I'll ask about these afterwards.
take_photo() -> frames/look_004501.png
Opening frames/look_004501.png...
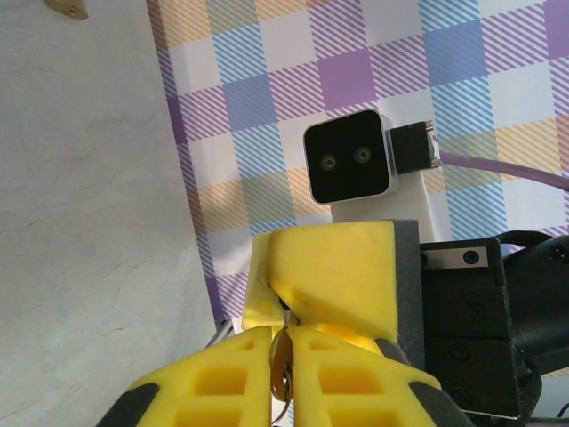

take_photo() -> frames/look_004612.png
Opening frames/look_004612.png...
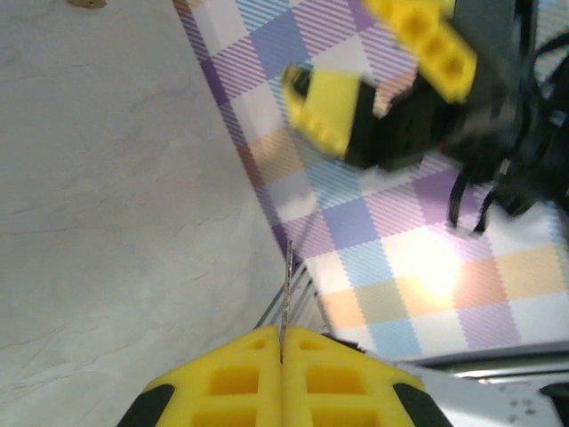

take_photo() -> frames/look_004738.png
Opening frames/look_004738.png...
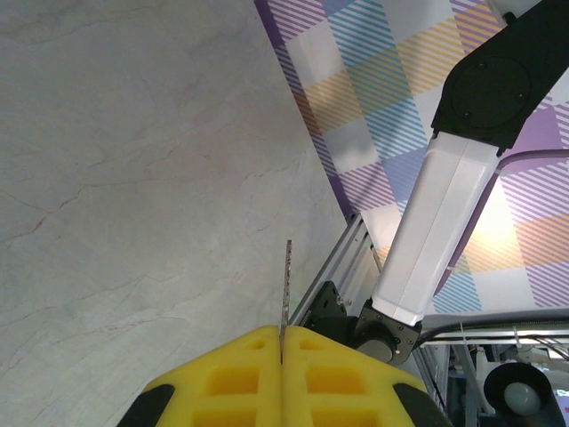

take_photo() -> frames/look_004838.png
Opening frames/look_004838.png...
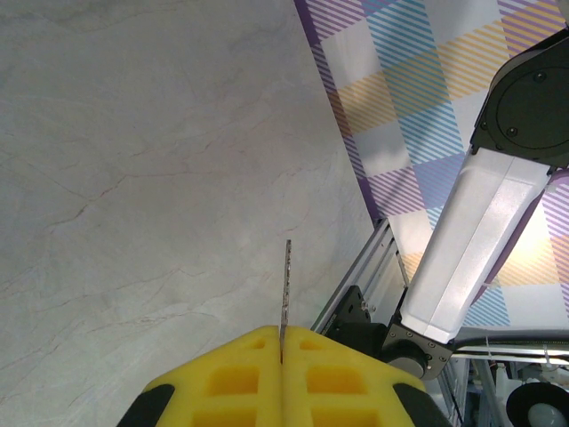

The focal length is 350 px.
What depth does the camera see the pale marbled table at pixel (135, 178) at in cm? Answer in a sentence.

Measured from the camera, the pale marbled table at pixel (135, 178) is 27.4 cm away.

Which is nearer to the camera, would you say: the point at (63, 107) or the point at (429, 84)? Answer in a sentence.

Between the point at (63, 107) and the point at (429, 84), the lens is nearest to the point at (63, 107).

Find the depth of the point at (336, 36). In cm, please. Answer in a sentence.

The point at (336, 36) has a depth from the camera of 60.5 cm.

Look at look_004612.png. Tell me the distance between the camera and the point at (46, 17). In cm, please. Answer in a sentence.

The depth of the point at (46, 17) is 35.0 cm.

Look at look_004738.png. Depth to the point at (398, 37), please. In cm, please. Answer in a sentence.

Measured from the camera, the point at (398, 37) is 55.1 cm away.

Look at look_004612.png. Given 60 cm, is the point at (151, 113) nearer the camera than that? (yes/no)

Yes

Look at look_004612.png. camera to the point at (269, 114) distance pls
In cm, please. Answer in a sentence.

Measured from the camera, the point at (269, 114) is 65.9 cm away.

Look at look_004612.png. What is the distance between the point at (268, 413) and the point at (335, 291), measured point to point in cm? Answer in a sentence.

The point at (335, 291) lies at a distance from the point at (268, 413) of about 69.6 cm.

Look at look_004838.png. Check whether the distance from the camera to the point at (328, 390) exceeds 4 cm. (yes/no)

Yes

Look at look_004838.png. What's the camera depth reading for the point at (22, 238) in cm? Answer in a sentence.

The point at (22, 238) lies at roughly 20.8 cm from the camera.

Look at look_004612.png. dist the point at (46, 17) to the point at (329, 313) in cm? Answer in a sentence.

From the point at (46, 17) to the point at (329, 313) it is 67.0 cm.

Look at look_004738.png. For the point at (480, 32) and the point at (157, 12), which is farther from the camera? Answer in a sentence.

When the point at (480, 32) and the point at (157, 12) are compared by camera distance, the farther is the point at (480, 32).

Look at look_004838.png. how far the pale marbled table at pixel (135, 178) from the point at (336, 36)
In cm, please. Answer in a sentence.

The real-world distance between the pale marbled table at pixel (135, 178) and the point at (336, 36) is approximately 48.4 cm.

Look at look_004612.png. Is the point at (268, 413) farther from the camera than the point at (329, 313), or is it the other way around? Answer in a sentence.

From the camera's viewpoint, the farther of the point at (268, 413) and the point at (329, 313) is the point at (329, 313).

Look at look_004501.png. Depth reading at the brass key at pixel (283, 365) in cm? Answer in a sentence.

From the lens, the brass key at pixel (283, 365) is about 8.4 cm away.

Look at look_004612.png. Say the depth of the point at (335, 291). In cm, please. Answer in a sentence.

Looking through the camera, the point at (335, 291) is about 73.0 cm away.

